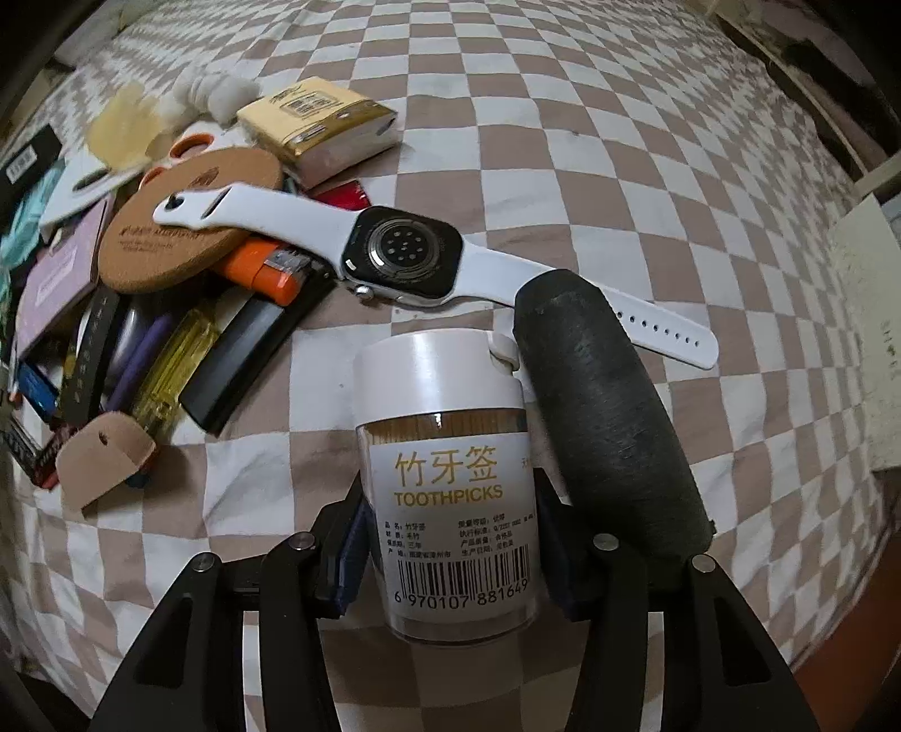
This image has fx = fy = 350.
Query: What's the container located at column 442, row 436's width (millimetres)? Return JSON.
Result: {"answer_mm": 45}
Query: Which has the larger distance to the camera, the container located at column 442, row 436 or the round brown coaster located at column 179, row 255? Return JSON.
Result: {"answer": "round brown coaster"}
